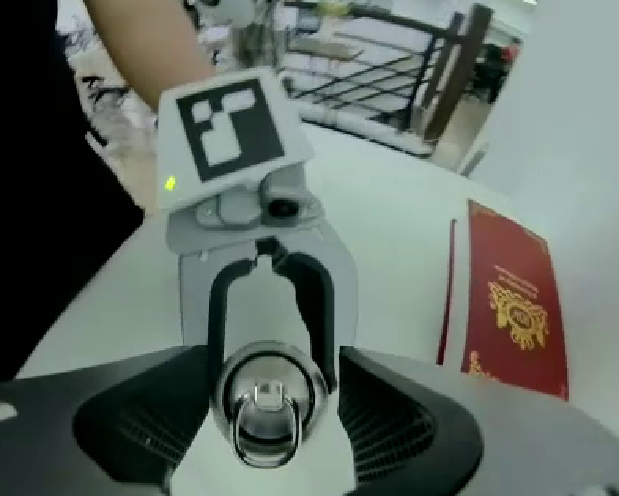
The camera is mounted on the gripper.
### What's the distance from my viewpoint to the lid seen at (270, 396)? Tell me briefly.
The lid seen at (270, 396) sits 8.9 centimetres from the camera.

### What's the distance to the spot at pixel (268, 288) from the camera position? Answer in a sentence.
The camera is separated from the spot at pixel (268, 288) by 27.6 centimetres.

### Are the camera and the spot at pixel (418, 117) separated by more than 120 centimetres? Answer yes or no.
Yes

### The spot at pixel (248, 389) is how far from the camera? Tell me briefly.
The depth of the spot at pixel (248, 389) is 9.3 centimetres.

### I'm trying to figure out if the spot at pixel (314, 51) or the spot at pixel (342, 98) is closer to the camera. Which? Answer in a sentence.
When the spot at pixel (314, 51) and the spot at pixel (342, 98) are compared by distance to the camera, the closer is the spot at pixel (314, 51).

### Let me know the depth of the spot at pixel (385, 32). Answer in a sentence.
The image puts the spot at pixel (385, 32) at a depth of 183.1 centimetres.

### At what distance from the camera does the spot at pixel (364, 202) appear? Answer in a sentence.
From the lens, the spot at pixel (364, 202) is about 38.3 centimetres away.

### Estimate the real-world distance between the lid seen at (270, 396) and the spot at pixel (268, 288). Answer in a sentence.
In the real scene, the lid seen at (270, 396) and the spot at pixel (268, 288) are separated by 19.1 centimetres, point to point.

